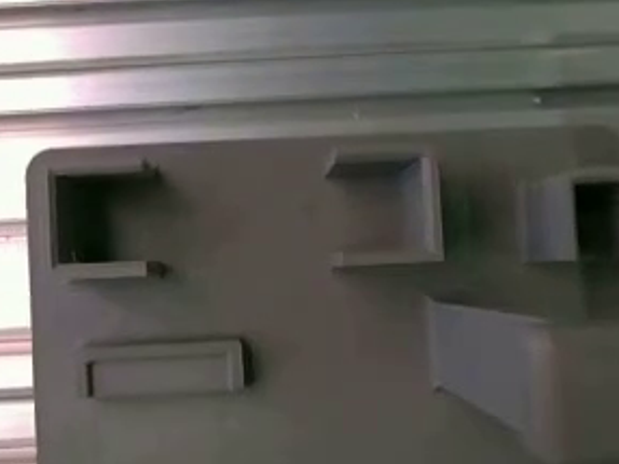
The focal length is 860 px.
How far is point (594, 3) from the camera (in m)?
0.318
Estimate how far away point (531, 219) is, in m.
0.298
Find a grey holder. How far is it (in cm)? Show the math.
Pixel: (583, 389)
Endpoints: (543, 461), (557, 324)
Size in pixels = sqrt((557 - 543)^2 + (461 - 324)^2) = 138 px
Real size: about 2.8 cm
Depth = focal length * real size / size in pixels = 860 * 2.8 / 138 = 17.4 cm
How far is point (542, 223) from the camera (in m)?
0.289
